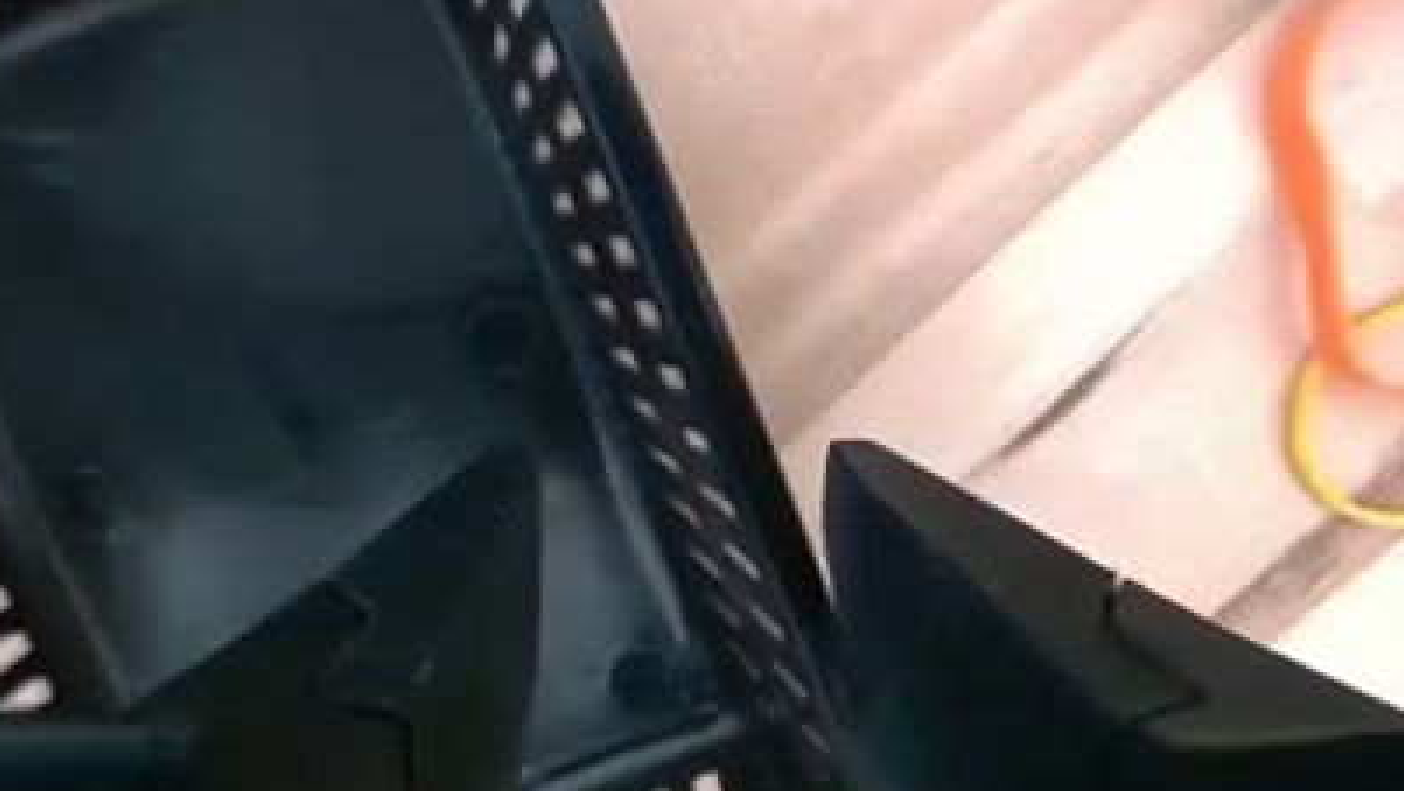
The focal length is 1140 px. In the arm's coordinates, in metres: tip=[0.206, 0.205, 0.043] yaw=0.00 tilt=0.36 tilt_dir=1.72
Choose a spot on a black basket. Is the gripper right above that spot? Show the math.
Black basket: at (68, 204)
Spot straight below the gripper: (690, 488)
Offset right in the picture ≈ -0.086 m
Offset up in the picture ≈ 0.034 m
Picture right, in the arm's axes = (cos(yaw), sin(yaw)) = (cos(0.00), sin(0.00)) = (1.000, 0.000)
Picture up, in the arm's axes = (-sin(yaw), cos(yaw)) = (0.000, 1.000)
Move = offset right × picture right + offset up × picture up = -0.086 × (1.000, 0.000) + 0.034 × (0.000, 1.000) = (-0.086, 0.034) m
Goal = tip + move = (0.206, 0.205) + (-0.086, 0.034) = (0.120, 0.239) m
Distance to move = √((-0.086)² + 0.034²) = 0.092 m
Lined up (within 0.02 m)? 0.092 ≥ 0.02, so no
